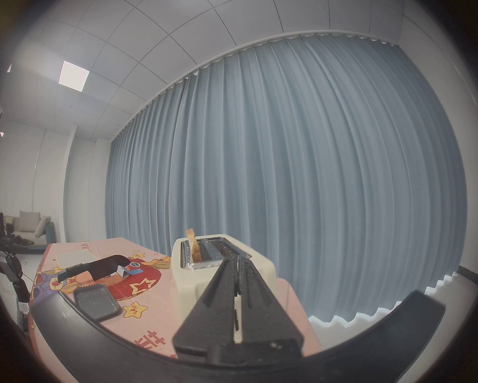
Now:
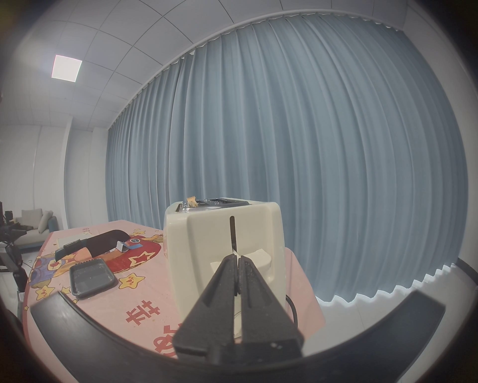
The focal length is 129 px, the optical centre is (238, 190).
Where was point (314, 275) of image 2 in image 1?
[313, 297]
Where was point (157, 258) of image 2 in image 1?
[159, 287]
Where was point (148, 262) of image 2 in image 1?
[149, 291]
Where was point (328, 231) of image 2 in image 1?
[327, 254]
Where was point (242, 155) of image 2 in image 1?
[242, 180]
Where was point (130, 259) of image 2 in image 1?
[131, 286]
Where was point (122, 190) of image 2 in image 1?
[122, 204]
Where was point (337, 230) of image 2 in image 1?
[335, 253]
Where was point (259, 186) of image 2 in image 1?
[258, 211]
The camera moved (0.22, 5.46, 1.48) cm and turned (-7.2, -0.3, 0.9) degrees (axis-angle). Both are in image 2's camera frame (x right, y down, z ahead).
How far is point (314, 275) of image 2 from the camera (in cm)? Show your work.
In image 1: (313, 297)
Lens distortion: too large to triangulate
Depth by eye ≈ 76.4 cm
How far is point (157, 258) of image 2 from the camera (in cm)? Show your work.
In image 1: (159, 287)
Lens distortion: too large to triangulate
Depth by eye ≈ 30.2 cm
